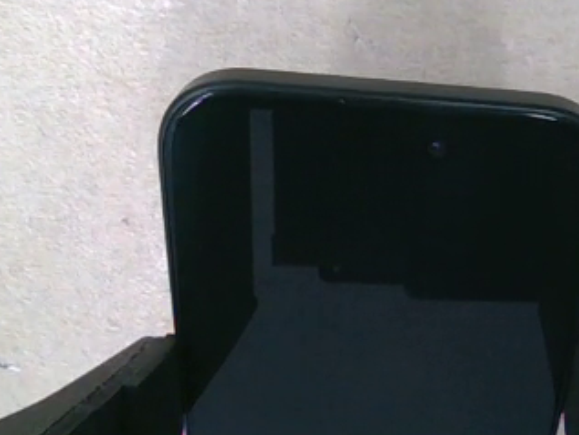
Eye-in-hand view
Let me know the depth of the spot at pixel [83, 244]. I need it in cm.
19.5 centimetres
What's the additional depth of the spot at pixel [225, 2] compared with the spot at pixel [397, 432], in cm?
2.3 centimetres
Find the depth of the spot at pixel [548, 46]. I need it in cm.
15.8 centimetres
